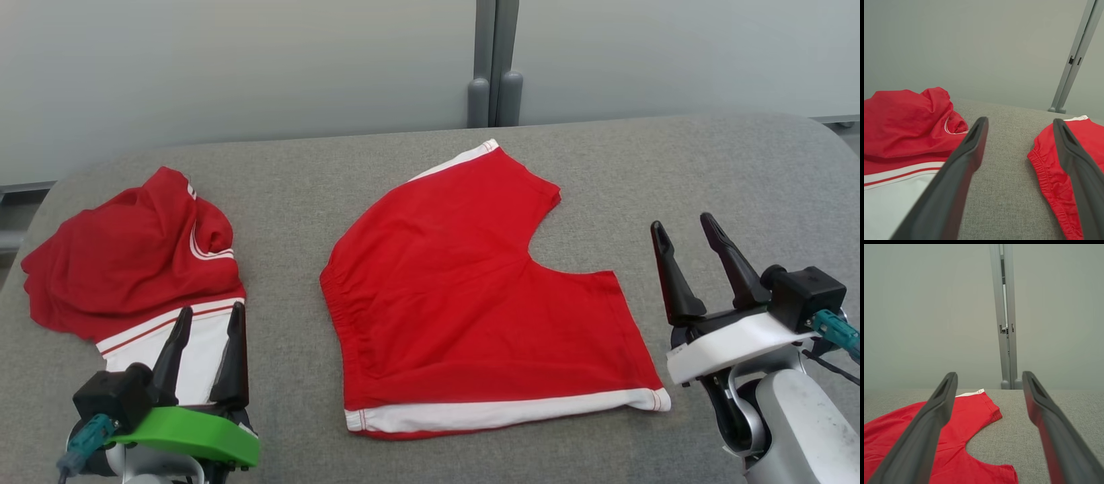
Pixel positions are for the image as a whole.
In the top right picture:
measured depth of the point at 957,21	50 centimetres.
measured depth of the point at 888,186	21 centimetres.
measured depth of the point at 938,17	49 centimetres.
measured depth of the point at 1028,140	31 centimetres.
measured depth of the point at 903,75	59 centimetres.
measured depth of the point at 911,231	6 centimetres.
